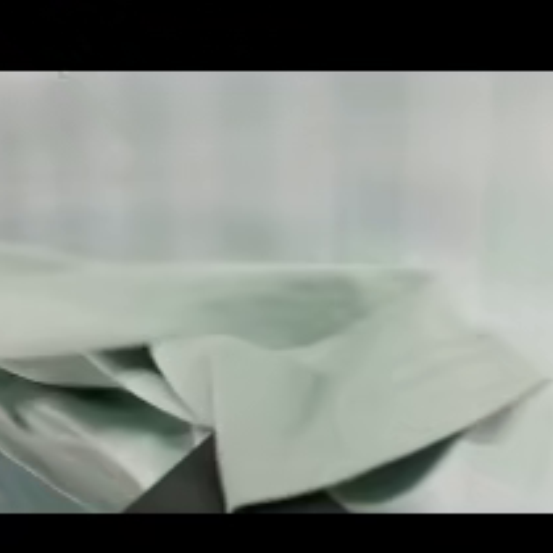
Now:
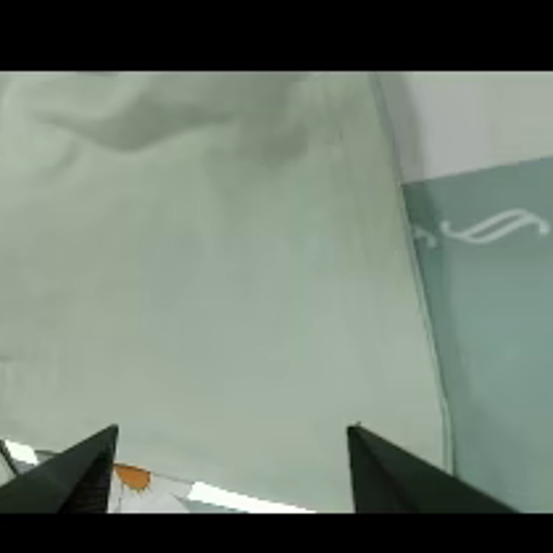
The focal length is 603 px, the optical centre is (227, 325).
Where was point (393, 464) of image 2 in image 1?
on the gripper
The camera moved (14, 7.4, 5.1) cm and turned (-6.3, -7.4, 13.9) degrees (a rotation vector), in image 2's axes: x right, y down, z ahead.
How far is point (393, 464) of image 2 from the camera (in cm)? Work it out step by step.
Same point in image 1: it moves with the camera, so can't triangulate
Estimated depth ≈ 16.1 cm
